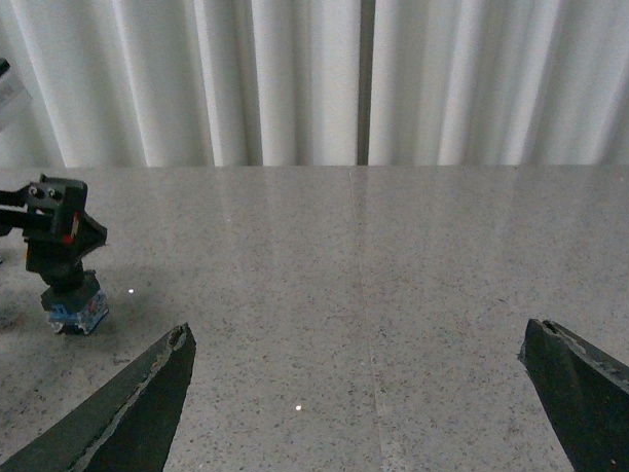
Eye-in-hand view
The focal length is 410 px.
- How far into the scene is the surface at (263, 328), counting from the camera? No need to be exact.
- Around 13in.
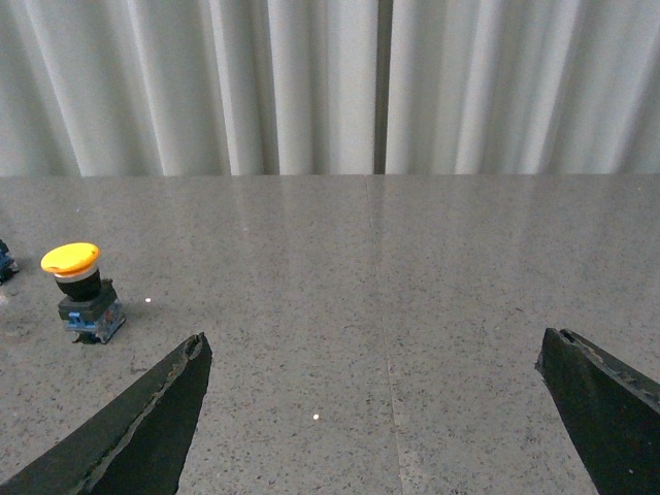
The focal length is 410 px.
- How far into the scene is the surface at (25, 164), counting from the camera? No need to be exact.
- Around 28in.
